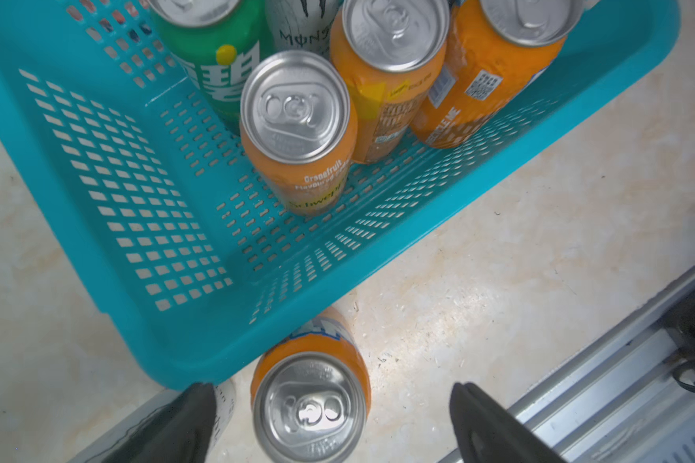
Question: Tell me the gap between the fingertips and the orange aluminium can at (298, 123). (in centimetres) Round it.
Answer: Right now, the orange aluminium can at (298, 123) is 11 centimetres from the gripper tips.

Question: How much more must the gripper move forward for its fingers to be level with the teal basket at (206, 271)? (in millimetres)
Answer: The forward distance from the fingertips along the gripper's axis to the teal basket at (206, 271) is 108 millimetres.

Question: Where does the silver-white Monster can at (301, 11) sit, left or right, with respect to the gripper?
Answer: In the photo, the silver-white Monster can at (301, 11) is found to the left of the gripper.

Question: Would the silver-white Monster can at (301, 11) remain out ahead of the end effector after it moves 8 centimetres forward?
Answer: Yes

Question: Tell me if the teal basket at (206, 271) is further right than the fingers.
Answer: No

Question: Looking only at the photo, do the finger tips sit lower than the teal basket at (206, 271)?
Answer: Yes.

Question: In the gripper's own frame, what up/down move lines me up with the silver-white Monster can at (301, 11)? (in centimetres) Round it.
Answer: The up/down move of the end effector in its own frame that lines it up with the silver-white Monster can at (301, 11) is 13 centimetres up.

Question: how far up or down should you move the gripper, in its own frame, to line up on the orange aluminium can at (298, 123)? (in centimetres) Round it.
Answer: In the tool frame, the vertical correction needed to align with the orange aluminium can at (298, 123) is 8 centimetres up.

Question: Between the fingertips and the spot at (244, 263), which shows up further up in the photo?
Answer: The spot at (244, 263) is further up in the photo.

